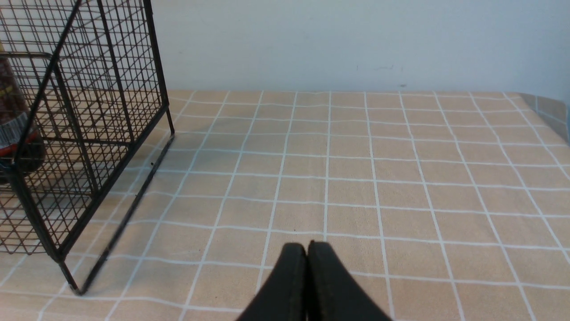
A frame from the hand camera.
i need the depth for the point at (424, 130)
49.5 cm
How far is the point at (145, 143) located from the point at (521, 71)?
50.9 cm
how far is the point at (424, 130) from the point at (75, 309) in real life
40.4 cm
I need the actual distance from the point at (219, 104) to the point at (470, 210), not the on-screen one.
34.2 cm
I'd like the distance from the camera to the point at (539, 117).
52.1 cm
quick q: the point at (470, 210) under 85 cm from the cam?
Yes
Depth to the point at (219, 104), please.
55.2 cm
